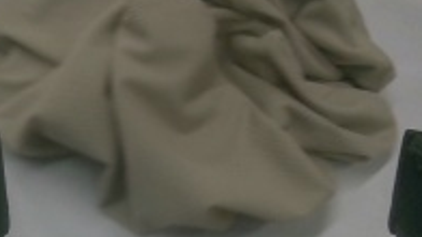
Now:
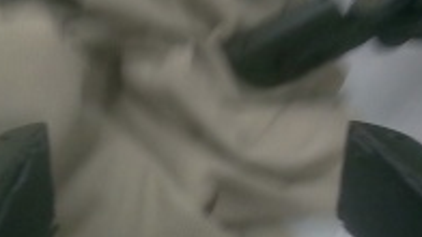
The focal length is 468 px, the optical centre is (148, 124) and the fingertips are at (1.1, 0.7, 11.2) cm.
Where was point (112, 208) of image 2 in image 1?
[223, 118]
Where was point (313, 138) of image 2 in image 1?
[358, 102]
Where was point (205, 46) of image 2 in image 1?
[290, 30]
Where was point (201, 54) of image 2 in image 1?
[287, 35]
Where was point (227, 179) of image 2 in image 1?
[298, 111]
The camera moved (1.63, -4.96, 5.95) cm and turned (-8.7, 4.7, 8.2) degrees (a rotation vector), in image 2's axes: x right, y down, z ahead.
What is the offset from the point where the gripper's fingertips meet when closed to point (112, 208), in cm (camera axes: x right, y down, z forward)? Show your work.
Same point in image 1: (223, 118)
Lens distortion: small
With the camera's turn undone = (223, 118) rotated by (8.7, -4.7, -8.2) degrees = (178, 39)
Shift in y = 39 - 208 = -169 px
Pixels from centre = 39 - 124 = -85 px
Depth = (focal length * move down - pixels from centre * move ahead) / shift = (468 * (-4.96) - (-85) * 5.95) / (-169) = (-2321.28 - (-505.75)) / (-169) = -1815.53 / (-169) = 10.7 cm
Right of the camera = (x - centre x) * depth / focal length = (112 - 148) * 10.7 / 468 = -0.8 cm
Down from the camera = (y - centre y) * depth / focal length = (208 - 124) * 10.7 / 468 = 1.9 cm
Offset = (right, down, depth) - fingertips = (-0.8, 1.9, 10.7) - (1.1, 0.7, 11.2) = (-1.9, 1.2, -0.5) cm
Between the fingers? maybe
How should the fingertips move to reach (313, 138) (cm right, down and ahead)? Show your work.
Same point in image 1: (358, 102)
Lens distortion: small
With the camera's turn undone = (358, 102) rotated by (8.7, -4.7, -8.2) degrees = (308, 5)
Shift in y = 5 - 138 = -133 px
Pixels from centre = 5 - 124 = -119 px
Depth = (focal length * move down - pixels from centre * move ahead) / shift = (468 * (-4.96) - (-119) * 5.95) / (-133) = (-2321.28 - (-708.05)) / (-133) = -1613.23 / (-133) = 12.1 cm
Right of the camera = (x - centre x) * depth / focal length = (313 - 148) * 12.1 / 468 = 4.3 cm
Down from the camera = (y - centre y) * depth / focal length = (138 - 124) * 12.1 / 468 = 0.4 cm
Offset = (right, down, depth) - fingertips = (4.3, 0.4, 12.1) - (1.1, 0.7, 11.2) = (3.2, -0.3, 0.9) cm
Between the fingers? maybe
